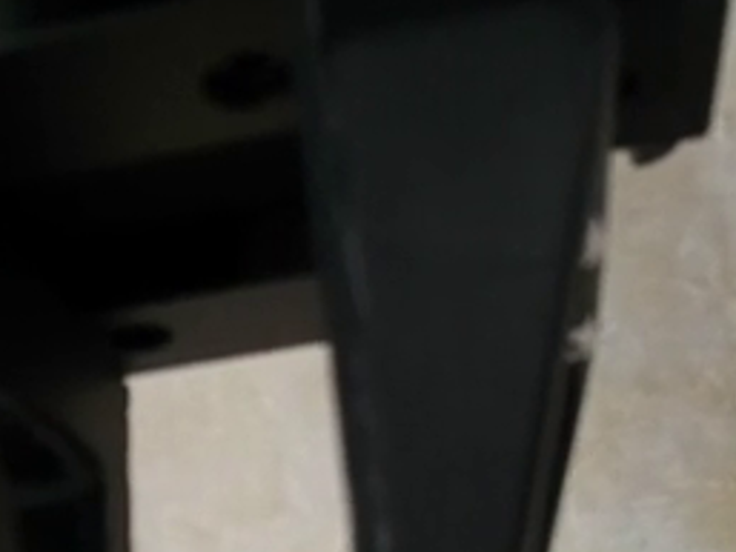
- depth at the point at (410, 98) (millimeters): 99
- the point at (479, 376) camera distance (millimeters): 98
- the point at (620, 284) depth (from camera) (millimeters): 387
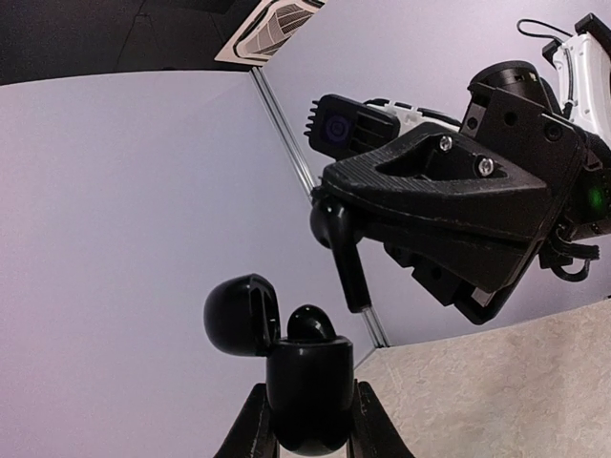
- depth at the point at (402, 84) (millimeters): 729
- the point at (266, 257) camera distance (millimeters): 817
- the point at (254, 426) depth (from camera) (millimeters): 68
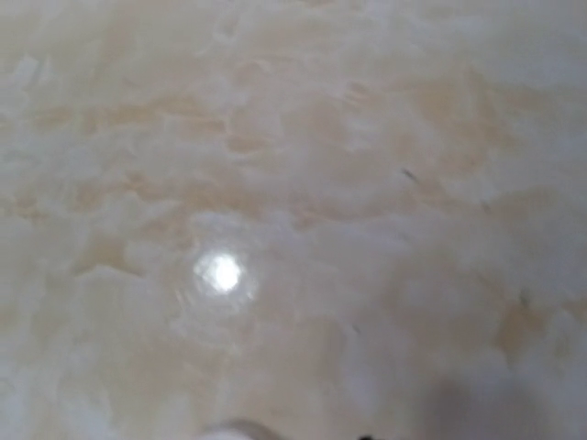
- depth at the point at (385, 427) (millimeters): 132
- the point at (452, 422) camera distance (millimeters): 130
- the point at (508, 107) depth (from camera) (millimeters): 157
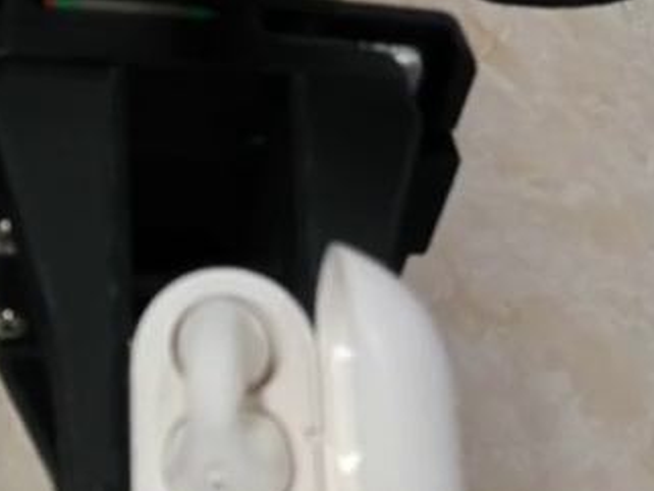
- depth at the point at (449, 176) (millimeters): 190
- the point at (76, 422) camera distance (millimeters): 130
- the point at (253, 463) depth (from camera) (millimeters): 121
